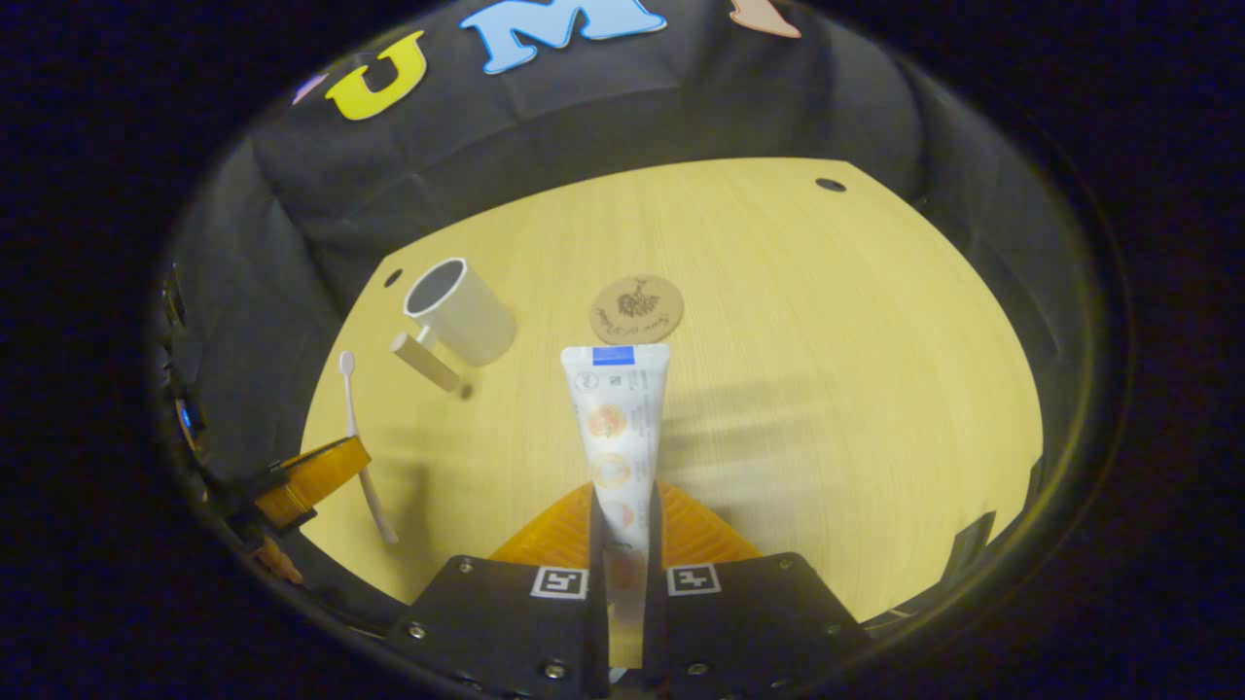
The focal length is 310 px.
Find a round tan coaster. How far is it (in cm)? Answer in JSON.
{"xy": [637, 307], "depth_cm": 30.8}
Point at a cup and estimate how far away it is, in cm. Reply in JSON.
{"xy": [451, 304], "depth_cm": 23.4}
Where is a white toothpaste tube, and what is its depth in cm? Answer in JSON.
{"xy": [616, 375], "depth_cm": 10.5}
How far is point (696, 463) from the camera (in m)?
0.215
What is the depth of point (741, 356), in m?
0.254
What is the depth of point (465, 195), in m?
0.566
